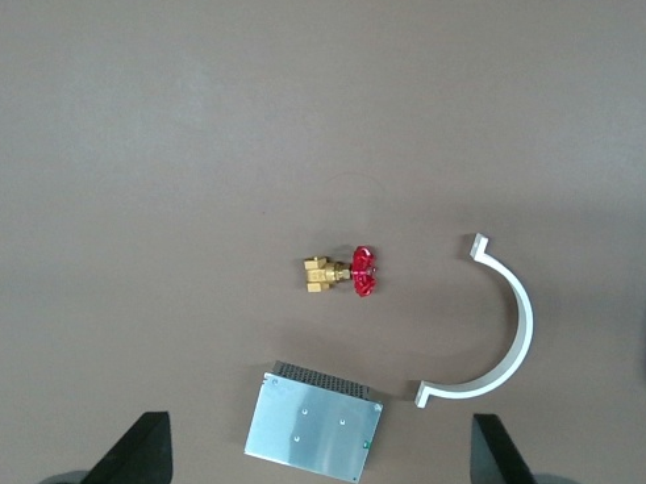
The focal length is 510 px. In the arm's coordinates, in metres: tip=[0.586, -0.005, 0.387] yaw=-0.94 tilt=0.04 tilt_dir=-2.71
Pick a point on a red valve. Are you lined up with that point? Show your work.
Red valve: at (365, 268)
Spot straight below the gripper: (346, 260)
Error right in the picture ≈ 0.020 m
Error up in the picture ≈ -0.003 m
Picture right, in the arm's axes = (cos(yaw), sin(yaw)) = (cos(-0.94), sin(-0.94)) = (0.590, -0.808)
Picture up, in the arm's axes = (-sin(yaw), cos(yaw)) = (0.808, 0.590)
Move = error right × picture right + error up × picture up = 0.020 × (0.590, -0.808) + (-0.003) × (0.808, 0.590) = (0.009, -0.018) m
New position = tip + move = (0.586, -0.005) + (0.009, -0.018) = (0.595, -0.023) m
Distance to move = √(0.009² + (-0.018)²) = 0.02012 m
Lined up (within 0.02 m)? 0.02012 ≥ 0.02, so no
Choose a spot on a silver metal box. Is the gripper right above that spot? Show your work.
Silver metal box: at (315, 421)
Spot straight below the gripper: (346, 260)
Error right in the picture ≈ -0.036 m
Error up in the picture ≈ -0.168 m
Picture right, in the arm's axes = (cos(yaw), sin(yaw)) = (cos(-0.94), sin(-0.94)) = (0.590, -0.808)
Picture up, in the arm's axes = (-sin(yaw), cos(yaw)) = (0.808, 0.590)
Move = error right × picture right + error up × picture up = -0.036 × (0.590, -0.808) + (-0.168) × (0.808, 0.590) = (-0.157, -0.070) m
New position = tip + move = (0.586, -0.005) + (-0.157, -0.070) = (0.429, -0.075) m
Distance to move = √((-0.157)² + (-0.070)²) = 0.172 m
Lined up (within 0.02 m)? 0.172 ≥ 0.02, so no
